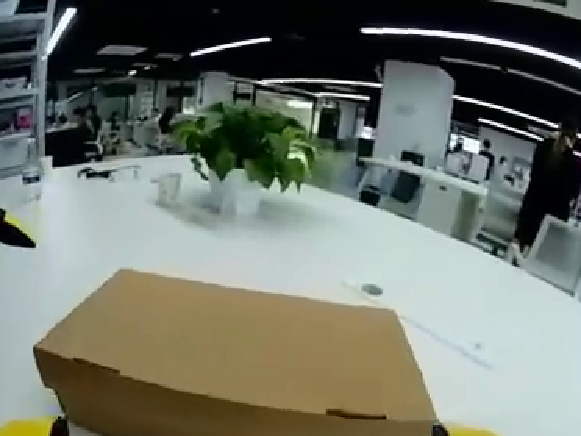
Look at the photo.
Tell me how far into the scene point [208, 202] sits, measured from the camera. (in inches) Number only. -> 37.7
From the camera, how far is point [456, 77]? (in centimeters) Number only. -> 530.5
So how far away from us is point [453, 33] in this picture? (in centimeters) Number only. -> 319.9
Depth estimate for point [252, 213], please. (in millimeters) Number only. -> 891
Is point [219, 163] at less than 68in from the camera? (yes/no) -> Yes
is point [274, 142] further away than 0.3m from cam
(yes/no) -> Yes
